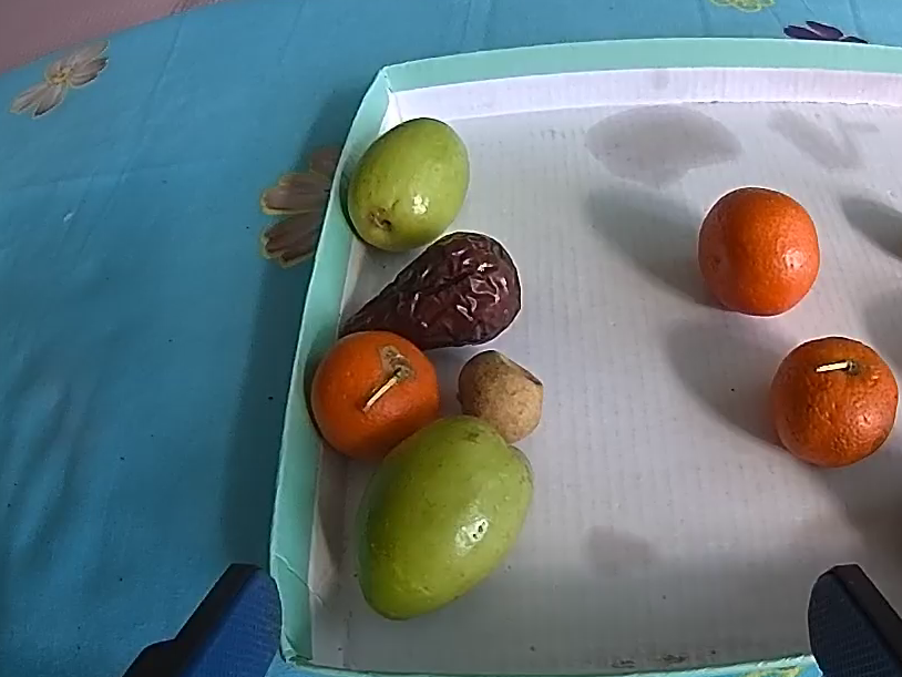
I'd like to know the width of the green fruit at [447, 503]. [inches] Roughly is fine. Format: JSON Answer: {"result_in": 2}
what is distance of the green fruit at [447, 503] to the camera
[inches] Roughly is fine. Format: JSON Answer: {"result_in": 6}
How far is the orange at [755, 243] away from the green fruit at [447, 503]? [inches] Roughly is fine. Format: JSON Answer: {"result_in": 4}
